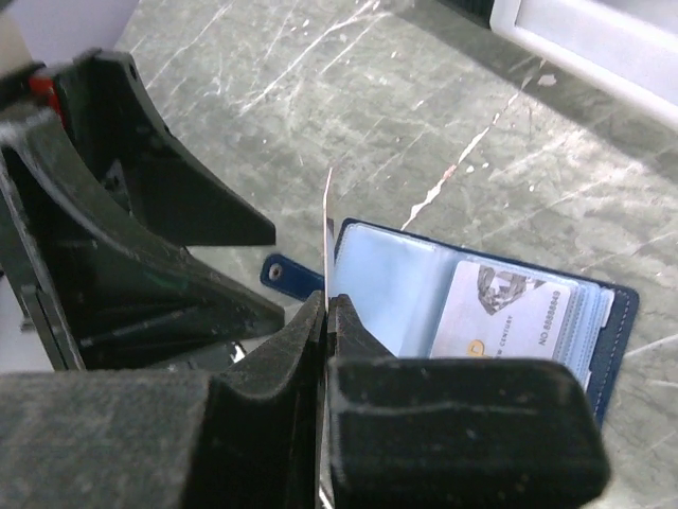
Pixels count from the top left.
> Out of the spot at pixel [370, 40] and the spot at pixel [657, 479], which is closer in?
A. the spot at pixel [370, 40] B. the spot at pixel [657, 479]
B
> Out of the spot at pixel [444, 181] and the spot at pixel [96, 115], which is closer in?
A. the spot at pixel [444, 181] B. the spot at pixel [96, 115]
B
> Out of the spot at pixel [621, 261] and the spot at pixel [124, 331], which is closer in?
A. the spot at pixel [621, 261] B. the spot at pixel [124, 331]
B
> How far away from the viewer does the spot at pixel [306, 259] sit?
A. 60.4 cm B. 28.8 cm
B
